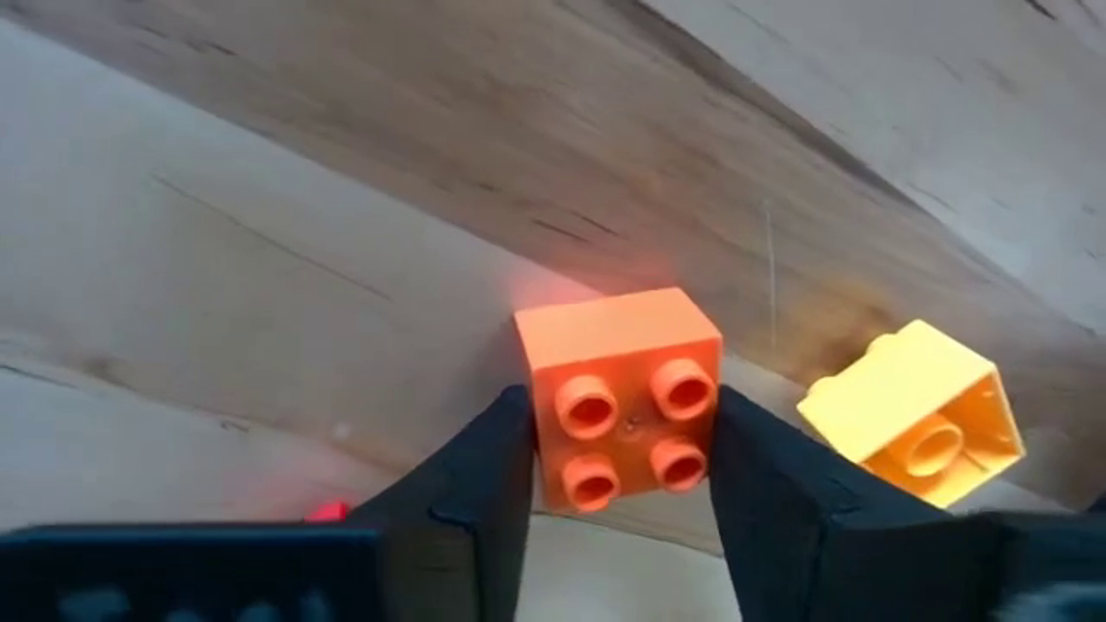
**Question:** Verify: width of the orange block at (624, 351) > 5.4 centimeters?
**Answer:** no

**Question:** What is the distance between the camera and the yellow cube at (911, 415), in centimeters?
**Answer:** 10.4 centimeters

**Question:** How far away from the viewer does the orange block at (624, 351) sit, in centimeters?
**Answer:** 8.9 centimeters

